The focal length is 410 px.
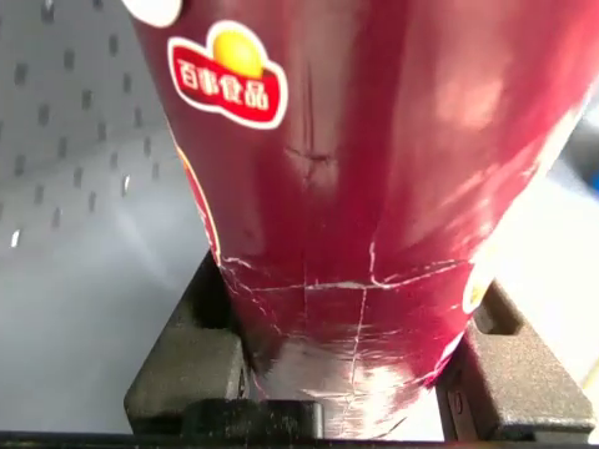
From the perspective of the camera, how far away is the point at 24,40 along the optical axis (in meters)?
0.192

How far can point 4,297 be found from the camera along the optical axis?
0.235 metres

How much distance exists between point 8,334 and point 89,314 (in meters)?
0.042

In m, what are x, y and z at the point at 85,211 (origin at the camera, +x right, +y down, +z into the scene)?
(-0.140, -0.009, 0.267)

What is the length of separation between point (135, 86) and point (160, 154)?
5.4 cm

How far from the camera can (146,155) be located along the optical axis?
0.922ft

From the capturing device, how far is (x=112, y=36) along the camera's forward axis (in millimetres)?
218

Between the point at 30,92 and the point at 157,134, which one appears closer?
the point at 30,92

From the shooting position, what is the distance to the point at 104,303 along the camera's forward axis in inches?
9.40

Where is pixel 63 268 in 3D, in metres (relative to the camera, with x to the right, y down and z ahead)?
(-0.144, 0.027, 0.248)

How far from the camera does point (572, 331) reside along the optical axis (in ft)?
0.769

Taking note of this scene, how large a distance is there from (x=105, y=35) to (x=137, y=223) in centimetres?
11.2

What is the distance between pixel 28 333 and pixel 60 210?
7.8 cm

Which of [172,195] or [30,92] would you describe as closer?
[30,92]

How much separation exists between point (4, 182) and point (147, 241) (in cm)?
8.3

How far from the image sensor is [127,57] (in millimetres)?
231

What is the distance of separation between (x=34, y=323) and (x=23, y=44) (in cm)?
14.6

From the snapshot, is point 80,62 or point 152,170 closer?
point 80,62

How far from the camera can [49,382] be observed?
0.695 feet

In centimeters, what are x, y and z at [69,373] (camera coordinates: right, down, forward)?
(-12.2, 7.9, 21.5)

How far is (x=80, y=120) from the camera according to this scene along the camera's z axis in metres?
0.237
